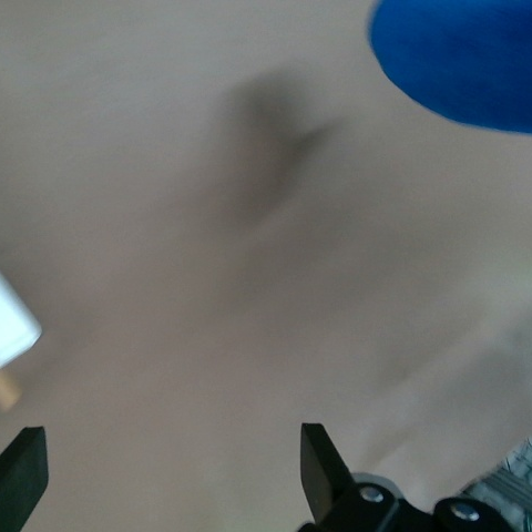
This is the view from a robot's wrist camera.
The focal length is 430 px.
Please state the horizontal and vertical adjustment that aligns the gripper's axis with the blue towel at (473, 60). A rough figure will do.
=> Right by 0.20 metres and up by 0.20 metres.
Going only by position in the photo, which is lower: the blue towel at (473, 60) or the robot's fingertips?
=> The robot's fingertips.
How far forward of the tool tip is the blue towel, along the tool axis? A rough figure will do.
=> 0.16 metres.
